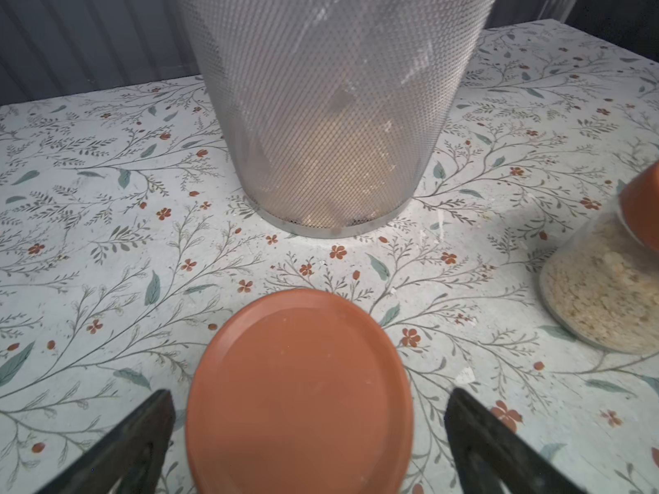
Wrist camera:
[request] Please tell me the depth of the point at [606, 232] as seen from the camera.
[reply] 19.6cm
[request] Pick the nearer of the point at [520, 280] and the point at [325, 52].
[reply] the point at [325, 52]
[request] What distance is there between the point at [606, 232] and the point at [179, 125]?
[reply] 48.0cm
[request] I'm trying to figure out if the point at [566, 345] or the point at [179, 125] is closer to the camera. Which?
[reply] the point at [566, 345]
